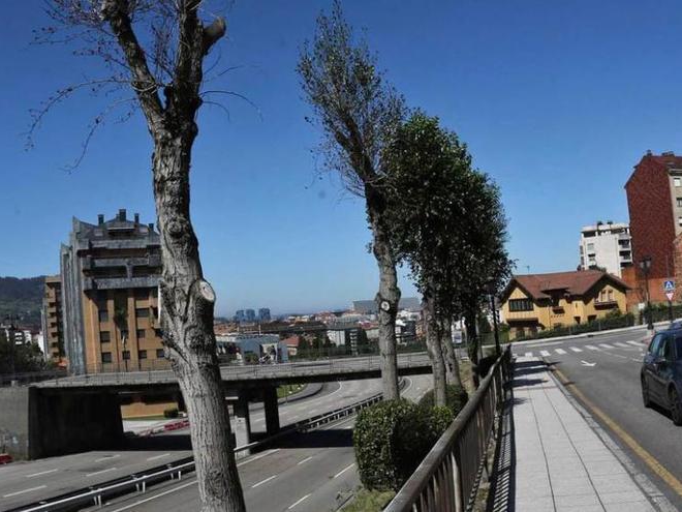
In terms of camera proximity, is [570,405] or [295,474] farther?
[295,474]

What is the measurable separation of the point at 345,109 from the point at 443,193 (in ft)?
15.5

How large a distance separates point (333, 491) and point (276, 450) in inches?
751

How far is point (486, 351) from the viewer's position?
5715 cm

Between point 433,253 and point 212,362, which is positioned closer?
point 212,362

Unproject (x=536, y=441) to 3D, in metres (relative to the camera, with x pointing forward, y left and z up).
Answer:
(12.20, -3.08, -2.91)

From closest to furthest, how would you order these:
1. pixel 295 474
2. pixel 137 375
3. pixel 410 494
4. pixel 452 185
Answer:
pixel 410 494 < pixel 452 185 < pixel 295 474 < pixel 137 375

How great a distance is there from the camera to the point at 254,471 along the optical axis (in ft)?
131

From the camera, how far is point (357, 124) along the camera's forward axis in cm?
1817

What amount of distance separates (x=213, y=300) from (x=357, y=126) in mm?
13235

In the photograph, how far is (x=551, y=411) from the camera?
1638cm

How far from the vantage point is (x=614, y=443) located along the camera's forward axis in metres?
11.3

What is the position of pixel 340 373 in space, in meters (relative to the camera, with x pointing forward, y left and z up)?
(47.09, 0.03, -7.16)

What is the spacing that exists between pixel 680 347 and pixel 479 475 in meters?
5.71

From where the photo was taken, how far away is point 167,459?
50659mm

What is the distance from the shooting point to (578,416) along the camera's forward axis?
1510cm

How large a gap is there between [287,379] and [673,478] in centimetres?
3943

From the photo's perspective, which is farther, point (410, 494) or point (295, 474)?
point (295, 474)

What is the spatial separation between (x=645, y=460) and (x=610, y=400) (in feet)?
26.5

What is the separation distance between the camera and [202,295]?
5440mm

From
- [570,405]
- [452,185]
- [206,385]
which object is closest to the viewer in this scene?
[206,385]

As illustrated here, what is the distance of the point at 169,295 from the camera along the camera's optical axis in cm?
551

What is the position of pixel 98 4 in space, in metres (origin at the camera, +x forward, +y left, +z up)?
(6.15, 1.93, 2.00)
